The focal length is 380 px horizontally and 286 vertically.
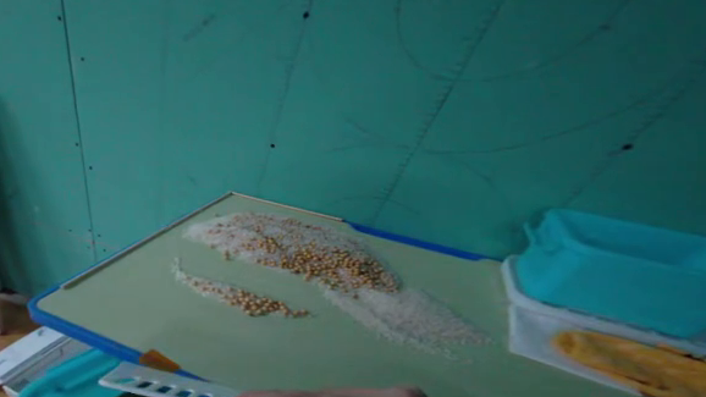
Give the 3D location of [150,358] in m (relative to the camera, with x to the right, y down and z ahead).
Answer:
(-0.160, 0.173, 0.260)

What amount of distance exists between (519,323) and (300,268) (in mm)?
250

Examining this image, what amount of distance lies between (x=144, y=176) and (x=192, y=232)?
1.028ft

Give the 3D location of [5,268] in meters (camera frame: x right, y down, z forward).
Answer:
(-1.160, 0.281, 0.992)

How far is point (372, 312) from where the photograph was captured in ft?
1.37

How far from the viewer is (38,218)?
0.83 meters

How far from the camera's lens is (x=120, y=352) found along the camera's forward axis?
260mm

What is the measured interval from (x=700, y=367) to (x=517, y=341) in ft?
0.57

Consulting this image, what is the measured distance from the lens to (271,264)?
1.497 feet

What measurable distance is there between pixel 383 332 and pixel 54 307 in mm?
331

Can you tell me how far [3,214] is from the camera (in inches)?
34.01

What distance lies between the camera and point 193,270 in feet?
1.33

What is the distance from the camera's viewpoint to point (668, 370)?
45.5cm

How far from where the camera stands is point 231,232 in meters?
0.49

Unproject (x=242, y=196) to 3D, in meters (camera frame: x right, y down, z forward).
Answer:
(-0.186, -0.010, 0.658)

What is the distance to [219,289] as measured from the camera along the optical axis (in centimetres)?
37.3
